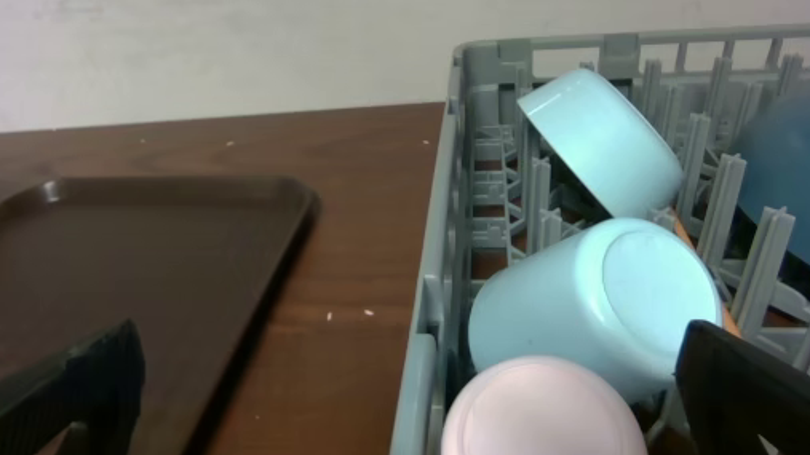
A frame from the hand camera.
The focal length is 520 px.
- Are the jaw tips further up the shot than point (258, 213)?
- no
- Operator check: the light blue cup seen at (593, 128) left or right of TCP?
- right
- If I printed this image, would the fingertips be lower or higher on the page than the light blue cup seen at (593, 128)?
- lower
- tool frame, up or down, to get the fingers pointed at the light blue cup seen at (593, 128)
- down
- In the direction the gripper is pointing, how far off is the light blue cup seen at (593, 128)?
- approximately 20.4 cm
